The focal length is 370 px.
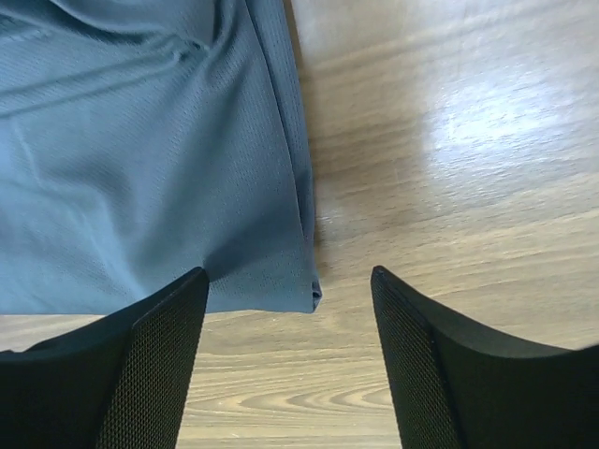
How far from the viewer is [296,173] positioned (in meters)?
0.142

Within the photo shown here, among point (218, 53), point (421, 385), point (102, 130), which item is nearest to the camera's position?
point (421, 385)

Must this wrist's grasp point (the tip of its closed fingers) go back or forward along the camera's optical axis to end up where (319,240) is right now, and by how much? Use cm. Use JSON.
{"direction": "forward", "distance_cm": 2.2}

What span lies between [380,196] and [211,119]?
0.074 meters

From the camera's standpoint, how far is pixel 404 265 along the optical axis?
172 mm

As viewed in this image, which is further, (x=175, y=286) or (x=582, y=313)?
(x=582, y=313)

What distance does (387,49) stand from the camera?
124mm

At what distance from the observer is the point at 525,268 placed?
0.164m

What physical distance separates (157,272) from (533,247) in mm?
163

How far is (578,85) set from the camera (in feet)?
0.401

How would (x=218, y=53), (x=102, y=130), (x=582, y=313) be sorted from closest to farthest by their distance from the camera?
(x=218, y=53)
(x=102, y=130)
(x=582, y=313)

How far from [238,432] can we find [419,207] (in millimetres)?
228

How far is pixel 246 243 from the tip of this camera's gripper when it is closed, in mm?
21

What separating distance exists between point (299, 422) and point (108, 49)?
24.8cm

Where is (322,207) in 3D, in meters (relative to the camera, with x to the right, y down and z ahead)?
(0.009, -0.008, 0.161)

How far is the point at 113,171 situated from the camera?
143 millimetres

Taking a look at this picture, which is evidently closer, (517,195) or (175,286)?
(175,286)

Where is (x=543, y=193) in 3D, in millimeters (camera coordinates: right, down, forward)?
(95, -13, 144)

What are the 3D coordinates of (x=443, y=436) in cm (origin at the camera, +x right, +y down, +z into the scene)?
(3.0, 4.5, 7.8)

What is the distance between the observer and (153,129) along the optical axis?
0.439 feet

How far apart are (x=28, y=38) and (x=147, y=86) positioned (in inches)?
1.51

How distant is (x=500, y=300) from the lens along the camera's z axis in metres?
0.175

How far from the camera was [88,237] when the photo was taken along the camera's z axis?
160mm

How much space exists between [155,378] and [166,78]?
0.096m

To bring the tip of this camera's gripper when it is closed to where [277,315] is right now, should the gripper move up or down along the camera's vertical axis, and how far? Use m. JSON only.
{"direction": "down", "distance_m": 0.029}

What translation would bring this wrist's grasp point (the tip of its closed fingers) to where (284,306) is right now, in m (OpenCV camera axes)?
(-0.002, 0.017, 0.018)
